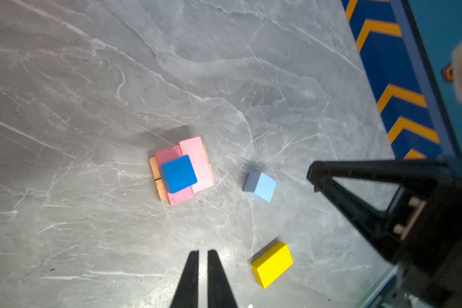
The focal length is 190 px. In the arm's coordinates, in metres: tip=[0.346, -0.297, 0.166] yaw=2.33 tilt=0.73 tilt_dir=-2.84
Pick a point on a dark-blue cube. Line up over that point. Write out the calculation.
Dark-blue cube: at (177, 173)
Spot straight below the gripper: (156, 219)
Error right in the image ≈ 0.009 m
Error up in the image ≈ 0.049 m
Image right, in the arm's axes = (cos(yaw), sin(yaw)) = (cos(2.33), sin(2.33)) = (-0.688, 0.725)
Image up, in the arm's axes = (-sin(yaw), cos(yaw)) = (-0.725, -0.688)
Move = error right · image right + error up · image up = 0.009 · (-0.688, 0.725) + 0.049 · (-0.725, -0.688) = (-0.042, -0.027) m
Target = tip + move = (0.346, -0.297) + (-0.042, -0.027) = (0.304, -0.324) m
Distance to move = √((-0.042)² + (-0.027)²) = 0.050 m
Lined up before the move (within 0.02 m)? 0.050 ≥ 0.02, so no
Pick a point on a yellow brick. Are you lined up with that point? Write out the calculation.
Yellow brick: at (272, 264)
Spot straight below the gripper: (156, 219)
Error right in the image ≈ 0.162 m
Error up in the image ≈ -0.065 m
Image right, in the arm's axes = (cos(yaw), sin(yaw)) = (cos(2.33), sin(2.33)) = (-0.688, 0.725)
Image up, in the arm's axes = (-sin(yaw), cos(yaw)) = (-0.725, -0.688)
Move = error right · image right + error up · image up = 0.162 · (-0.688, 0.725) + (-0.065) · (-0.725, -0.688) = (-0.064, 0.162) m
Target = tip + move = (0.346, -0.297) + (-0.064, 0.162) = (0.282, -0.135) m
Distance to move = √((-0.064)² + 0.162²) = 0.174 m
Lined up (within 0.02 m)? 0.174 ≥ 0.02, so no
